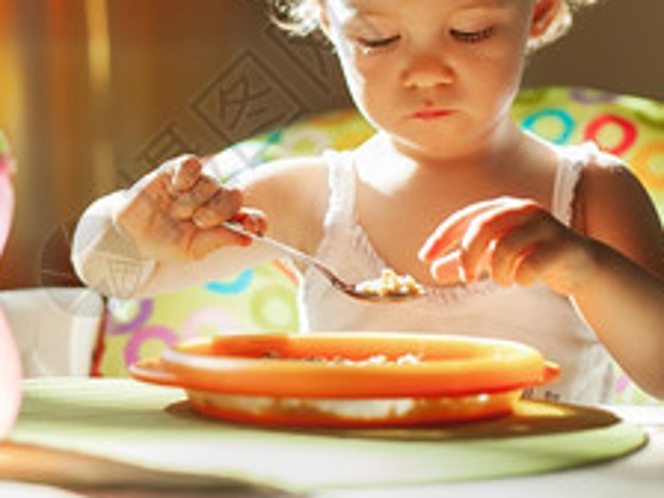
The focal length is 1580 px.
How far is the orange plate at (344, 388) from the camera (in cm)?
80.3
